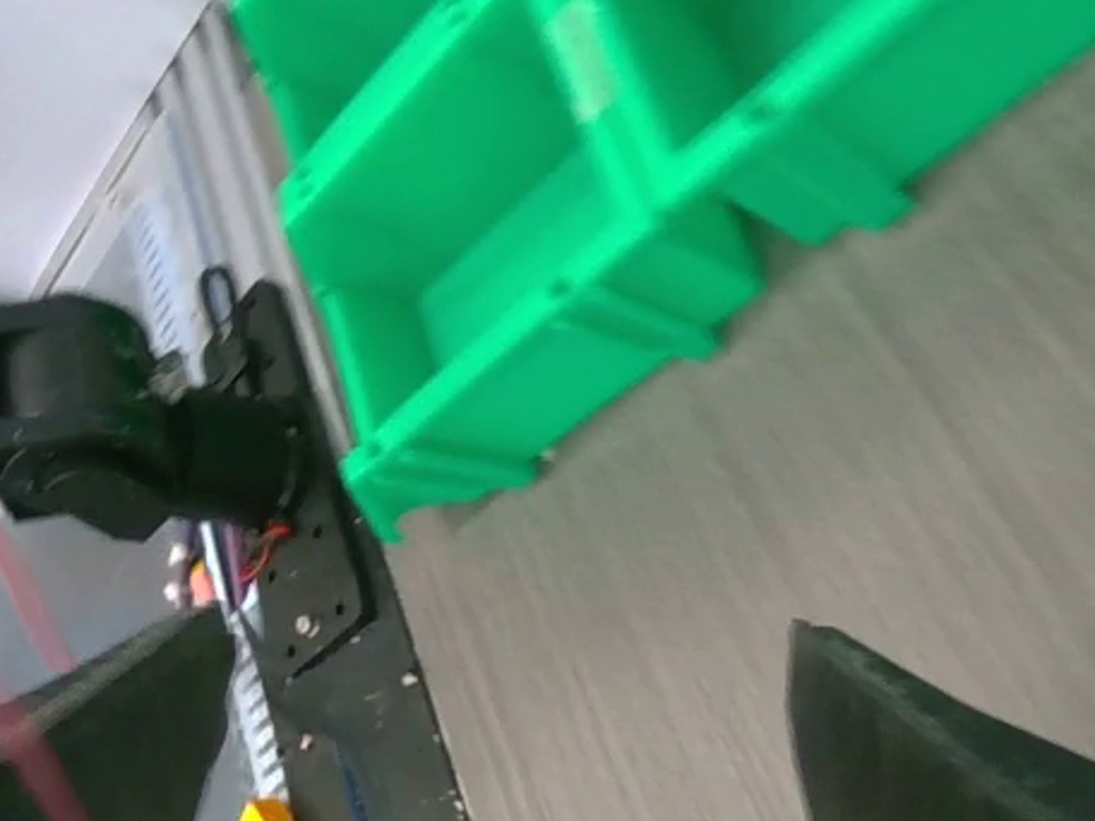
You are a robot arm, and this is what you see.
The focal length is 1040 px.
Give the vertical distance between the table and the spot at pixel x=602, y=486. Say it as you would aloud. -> zero centimetres
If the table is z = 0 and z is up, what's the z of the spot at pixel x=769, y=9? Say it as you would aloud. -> zero centimetres
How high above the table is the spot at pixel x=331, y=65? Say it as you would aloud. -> two centimetres
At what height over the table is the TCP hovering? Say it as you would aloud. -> eighteen centimetres
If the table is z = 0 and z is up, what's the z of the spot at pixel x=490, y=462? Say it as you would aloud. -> two centimetres
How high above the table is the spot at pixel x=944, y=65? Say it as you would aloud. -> three centimetres
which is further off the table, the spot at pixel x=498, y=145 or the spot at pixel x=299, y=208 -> the spot at pixel x=299, y=208
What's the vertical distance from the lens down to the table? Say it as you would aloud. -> twenty-nine centimetres
